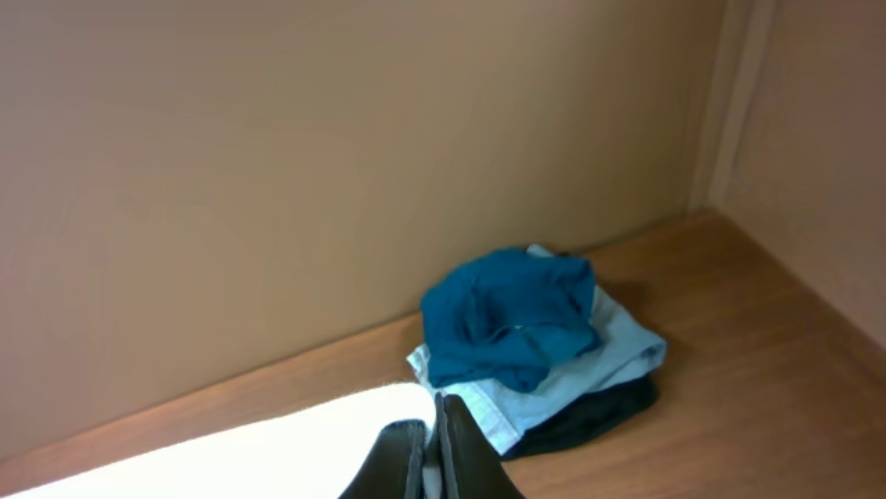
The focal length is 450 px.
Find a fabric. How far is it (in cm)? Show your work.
Position in the image: (601, 409)
Edge pixels: (511, 459), (651, 381)
Size in the image = √((651 − 511)² + (459 − 381)²) = 160 px
Actual size ≈ 20.3 cm
Depth = focal length × actual size / size in the image = 450 × 20.3 / 160 = 57.1 cm
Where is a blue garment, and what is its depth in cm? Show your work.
Position in the image: (505, 311)
Edge pixels: (423, 330), (590, 312)
Size in the image = √((590 − 423)² + (330 − 312)²) = 168 px
Actual size ≈ 23.0 cm
Depth = focal length × actual size / size in the image = 450 × 23.0 / 168 = 61.6 cm
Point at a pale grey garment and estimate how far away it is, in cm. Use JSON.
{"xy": [508, 410], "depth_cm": 56.9}
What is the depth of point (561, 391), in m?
0.563
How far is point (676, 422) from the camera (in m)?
0.551
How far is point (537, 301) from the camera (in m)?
0.609
